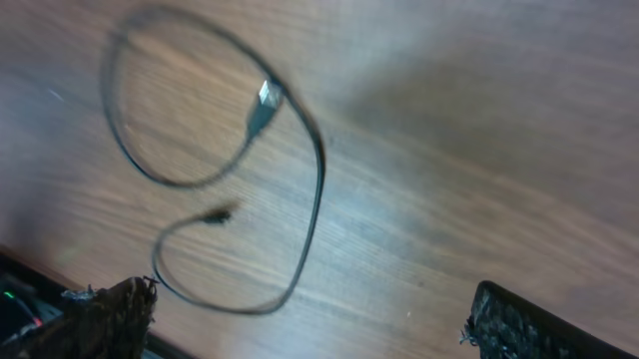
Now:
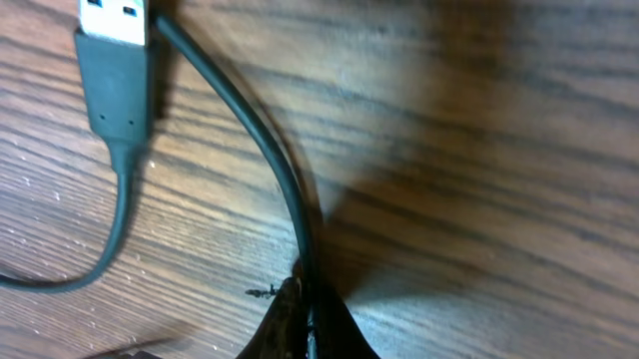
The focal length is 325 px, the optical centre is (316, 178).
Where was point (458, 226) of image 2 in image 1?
[352, 169]
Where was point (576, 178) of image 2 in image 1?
[382, 157]
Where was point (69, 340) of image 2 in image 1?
[178, 211]
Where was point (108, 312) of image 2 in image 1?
[207, 196]
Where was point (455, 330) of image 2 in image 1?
[350, 208]
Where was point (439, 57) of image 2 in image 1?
[348, 118]
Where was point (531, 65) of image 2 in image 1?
[370, 125]
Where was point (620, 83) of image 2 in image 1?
[390, 133]
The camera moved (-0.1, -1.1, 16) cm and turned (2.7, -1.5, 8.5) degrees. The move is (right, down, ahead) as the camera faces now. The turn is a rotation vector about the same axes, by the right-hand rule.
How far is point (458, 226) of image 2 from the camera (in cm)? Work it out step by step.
In image 1: (352, 169)
Lens distortion: small
Corrected for the turn = (352, 169) rotated by (-2.7, 1.5, -8.5) degrees = (360, 178)
Shift in x = 360 − 458 = -98 px
Pixels from centre = 360 − 316 = 44 px
Depth = (focal length × move right − pixels from centre × move ahead) ÷ shift = (325 × (-0.1) − 44 × 16) ÷ (-98) = (-32.5 − 704) ÷ (-98) = -736.5 ÷ (-98) = 7.5 cm
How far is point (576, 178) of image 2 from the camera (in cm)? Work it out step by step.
In image 1: (382, 157)
Lens distortion: small
Corrected for the turn = (382, 157) rotated by (-2.7, 1.5, -8.5) degrees = (388, 162)
Shift in x = 388 − 576 = -188 px
Pixels from centre = 388 − 316 = 72 px
Depth = (focal length × move right − pixels from centre × move ahead) ÷ shift = (325 × (-0.1) − 72 × 16) ÷ (-188) = (-32.5 − 1152) ÷ (-188) = -1184.5 ÷ (-188) = 6.3 cm
